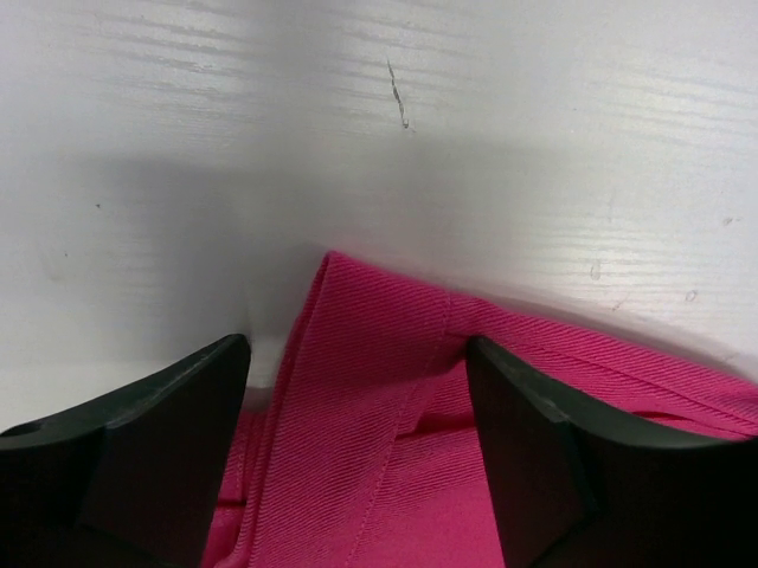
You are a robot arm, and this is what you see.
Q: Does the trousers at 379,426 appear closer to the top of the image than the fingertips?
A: no
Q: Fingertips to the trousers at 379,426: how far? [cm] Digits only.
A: 2.9
